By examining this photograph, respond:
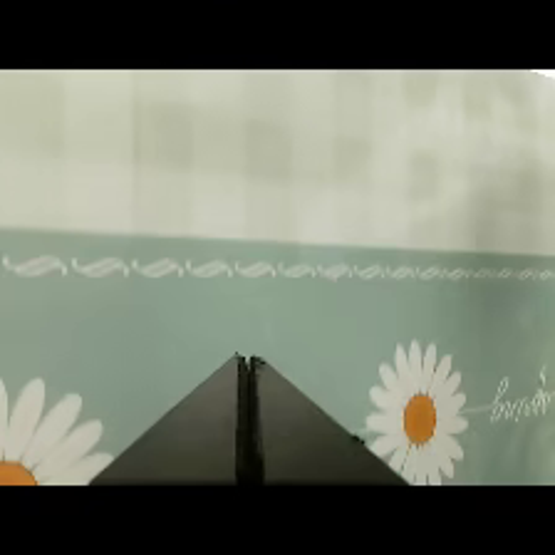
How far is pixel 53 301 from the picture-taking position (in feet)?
1.02

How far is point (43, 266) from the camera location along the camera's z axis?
0.31 metres

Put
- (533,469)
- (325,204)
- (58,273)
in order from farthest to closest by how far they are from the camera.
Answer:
(533,469)
(325,204)
(58,273)

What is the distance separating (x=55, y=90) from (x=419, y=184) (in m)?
0.29

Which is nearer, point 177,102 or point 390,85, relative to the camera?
point 177,102

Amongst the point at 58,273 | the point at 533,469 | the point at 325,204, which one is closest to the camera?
the point at 58,273

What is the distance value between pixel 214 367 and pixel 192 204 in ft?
0.33

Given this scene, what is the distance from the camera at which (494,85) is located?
21.48 inches

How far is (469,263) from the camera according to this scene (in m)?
0.51

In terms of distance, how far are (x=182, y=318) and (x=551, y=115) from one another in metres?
0.46

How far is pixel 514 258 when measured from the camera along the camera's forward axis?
553mm

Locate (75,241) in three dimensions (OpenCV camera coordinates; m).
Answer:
(-0.098, -0.025, 0.320)

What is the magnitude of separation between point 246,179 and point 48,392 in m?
0.18

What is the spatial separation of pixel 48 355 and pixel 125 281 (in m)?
0.06

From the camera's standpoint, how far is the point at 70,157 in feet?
1.05

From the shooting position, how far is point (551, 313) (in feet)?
1.91

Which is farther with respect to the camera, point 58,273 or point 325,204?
point 325,204

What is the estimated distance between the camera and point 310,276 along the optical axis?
1.353ft

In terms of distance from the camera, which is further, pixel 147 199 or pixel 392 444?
pixel 392 444

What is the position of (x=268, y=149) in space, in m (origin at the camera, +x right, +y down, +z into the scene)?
(0.007, -0.091, 0.396)

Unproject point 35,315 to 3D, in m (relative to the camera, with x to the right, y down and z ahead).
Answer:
(-0.115, 0.015, 0.306)

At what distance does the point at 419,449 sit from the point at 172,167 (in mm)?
290

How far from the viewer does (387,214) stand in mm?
460
